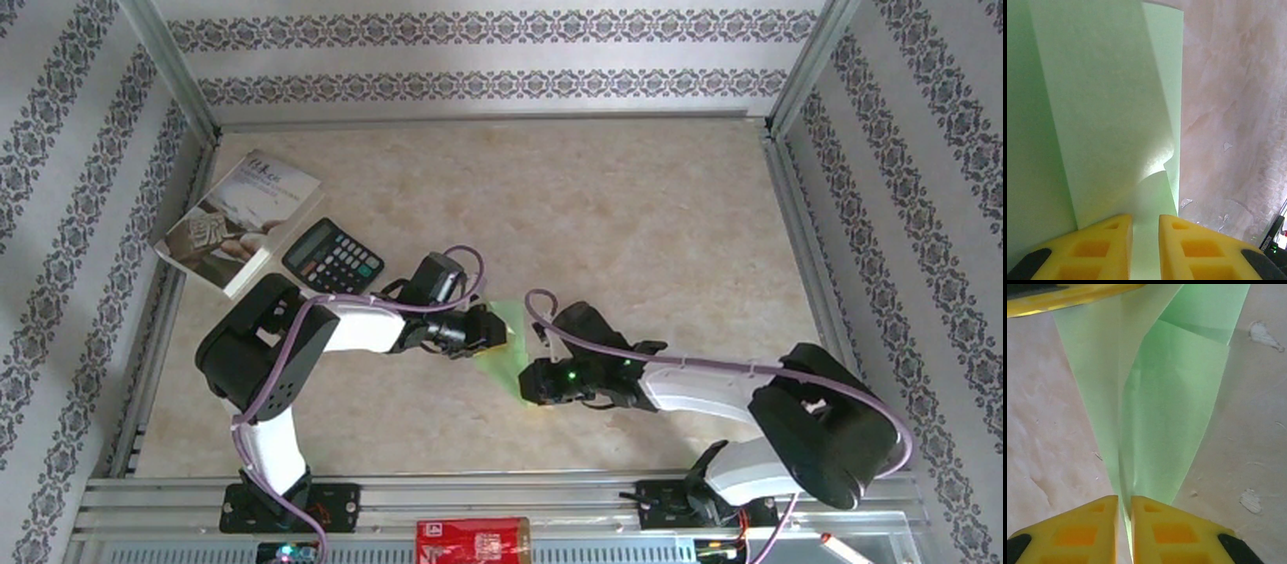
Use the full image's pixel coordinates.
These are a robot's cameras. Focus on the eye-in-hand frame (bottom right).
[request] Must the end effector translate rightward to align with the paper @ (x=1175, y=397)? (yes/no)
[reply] Yes
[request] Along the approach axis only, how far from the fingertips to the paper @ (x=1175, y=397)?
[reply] Around 21 mm
